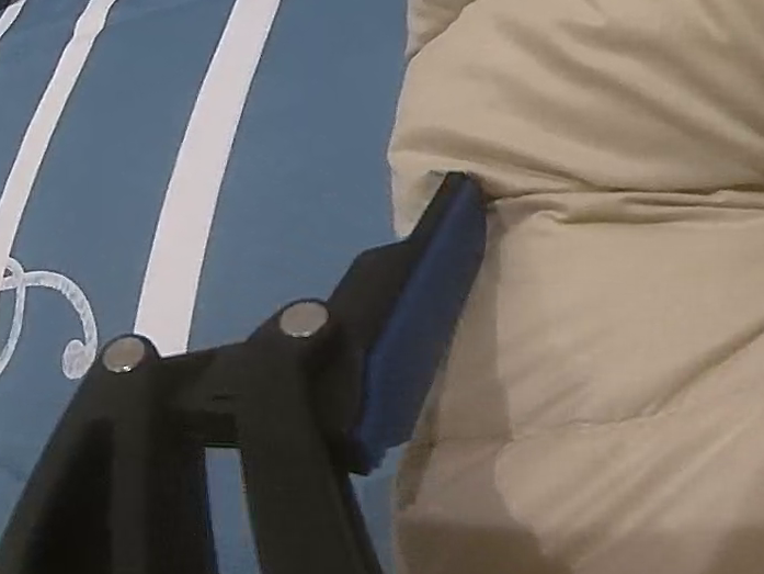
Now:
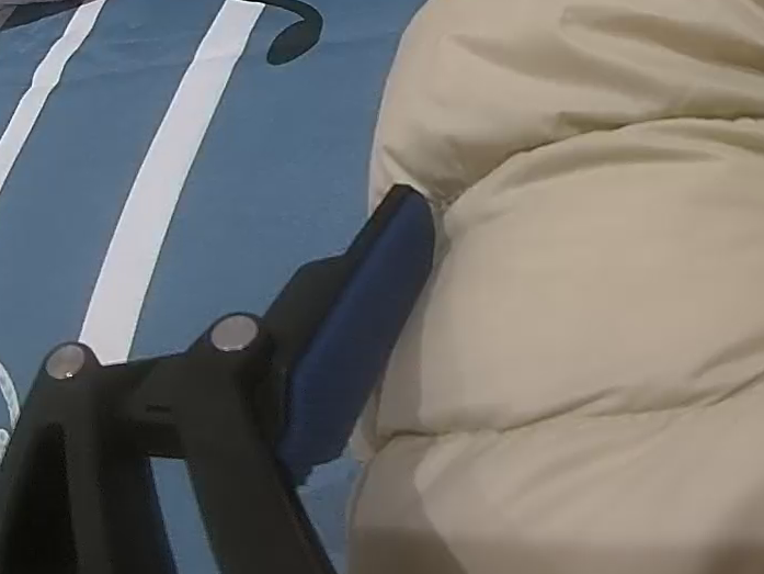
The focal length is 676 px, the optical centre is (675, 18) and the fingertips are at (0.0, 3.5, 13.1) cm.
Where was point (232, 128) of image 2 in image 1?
[288, 46]
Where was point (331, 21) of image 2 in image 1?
out of view
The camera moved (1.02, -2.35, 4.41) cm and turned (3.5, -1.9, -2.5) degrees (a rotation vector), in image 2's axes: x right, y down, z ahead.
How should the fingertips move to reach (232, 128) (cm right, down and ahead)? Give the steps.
In image 1: (288, 46)
Lens distortion: too large to triangulate
Depth ≈ 19.7 cm
Right of the camera ≈ -15.5 cm
Down from the camera ≈ 3.9 cm
Offset = (right, down, depth) - fingertips = (-15.5, 3.9, 19.7) - (0.0, 3.5, 13.1) = (-15.5, 0.4, 6.6) cm
Between the fingers? no
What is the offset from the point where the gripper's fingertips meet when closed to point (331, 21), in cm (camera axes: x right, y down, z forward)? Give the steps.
In image 1: out of view, so can't triangulate
Depth ≈ 23.5 cm
Right of the camera ≈ -13.2 cm
Down from the camera ≈ 0.1 cm
Offset = (right, down, depth) - fingertips = (-13.2, 0.1, 23.5) - (0.0, 3.5, 13.1) = (-13.2, -3.4, 10.4) cm
Between the fingers? no
